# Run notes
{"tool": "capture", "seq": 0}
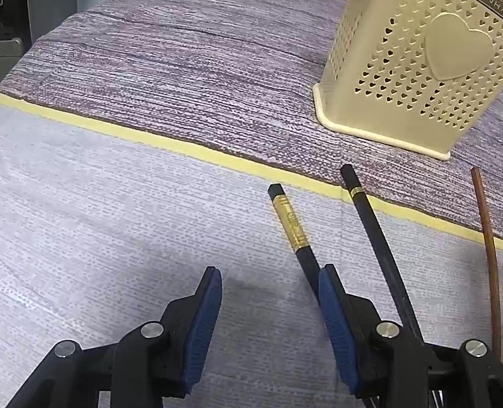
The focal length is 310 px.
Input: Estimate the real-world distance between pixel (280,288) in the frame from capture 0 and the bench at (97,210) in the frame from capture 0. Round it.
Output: roughly 10 centimeters
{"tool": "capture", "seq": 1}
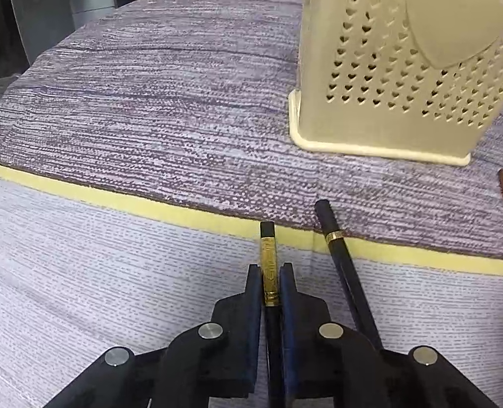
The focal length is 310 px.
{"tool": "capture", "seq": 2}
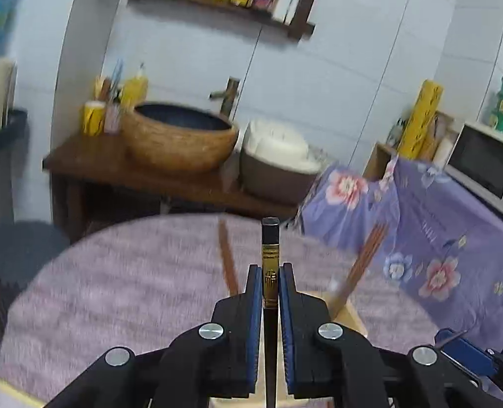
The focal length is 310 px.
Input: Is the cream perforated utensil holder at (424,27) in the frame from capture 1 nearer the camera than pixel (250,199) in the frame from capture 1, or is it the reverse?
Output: the cream perforated utensil holder at (424,27) in the frame from capture 1
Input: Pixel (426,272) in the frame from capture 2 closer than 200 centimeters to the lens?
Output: yes
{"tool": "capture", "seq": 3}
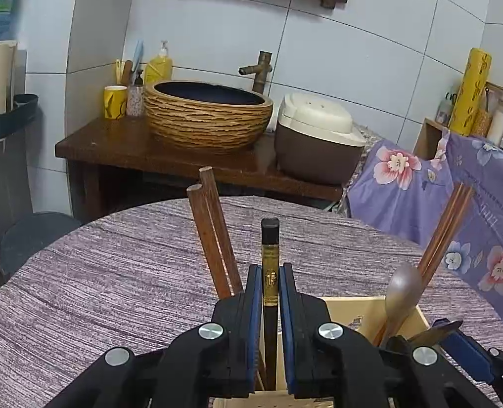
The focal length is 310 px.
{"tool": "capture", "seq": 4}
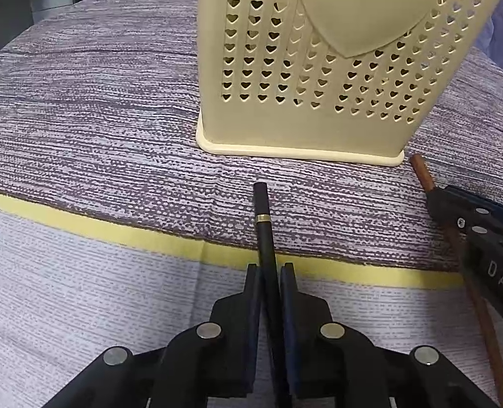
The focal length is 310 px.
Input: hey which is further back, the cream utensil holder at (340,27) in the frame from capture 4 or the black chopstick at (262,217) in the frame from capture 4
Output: the black chopstick
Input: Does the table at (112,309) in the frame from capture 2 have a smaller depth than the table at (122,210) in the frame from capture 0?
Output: no
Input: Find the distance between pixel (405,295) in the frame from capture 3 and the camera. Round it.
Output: roughly 18 centimeters
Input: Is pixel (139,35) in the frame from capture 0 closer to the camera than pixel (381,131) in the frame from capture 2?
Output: yes
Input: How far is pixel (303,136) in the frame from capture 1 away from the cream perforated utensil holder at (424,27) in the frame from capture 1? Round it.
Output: roughly 9 centimeters
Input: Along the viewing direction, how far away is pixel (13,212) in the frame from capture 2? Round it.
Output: roughly 84 centimeters
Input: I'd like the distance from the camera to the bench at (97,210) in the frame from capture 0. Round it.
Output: roughly 15 centimeters
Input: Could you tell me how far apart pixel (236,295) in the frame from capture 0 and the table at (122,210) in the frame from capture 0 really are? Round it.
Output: roughly 7 centimeters
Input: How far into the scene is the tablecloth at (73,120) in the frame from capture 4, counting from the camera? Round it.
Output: roughly 18 centimeters
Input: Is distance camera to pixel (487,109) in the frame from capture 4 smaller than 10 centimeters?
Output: no
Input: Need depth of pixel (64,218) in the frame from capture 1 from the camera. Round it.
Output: roughly 15 centimeters
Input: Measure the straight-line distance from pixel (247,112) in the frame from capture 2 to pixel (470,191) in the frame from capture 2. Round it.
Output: roughly 95 centimeters
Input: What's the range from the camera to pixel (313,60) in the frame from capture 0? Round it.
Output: roughly 28 centimeters
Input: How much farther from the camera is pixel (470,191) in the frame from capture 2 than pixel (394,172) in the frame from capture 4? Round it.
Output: 72 centimeters
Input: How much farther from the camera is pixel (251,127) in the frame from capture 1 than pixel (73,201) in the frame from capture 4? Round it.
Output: 5 centimeters
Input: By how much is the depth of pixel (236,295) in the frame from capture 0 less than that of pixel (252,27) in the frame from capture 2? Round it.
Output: 93 centimeters
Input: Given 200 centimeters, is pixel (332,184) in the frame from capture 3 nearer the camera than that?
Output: yes
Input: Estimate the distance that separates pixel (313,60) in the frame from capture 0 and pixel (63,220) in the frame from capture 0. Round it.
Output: roughly 27 centimeters
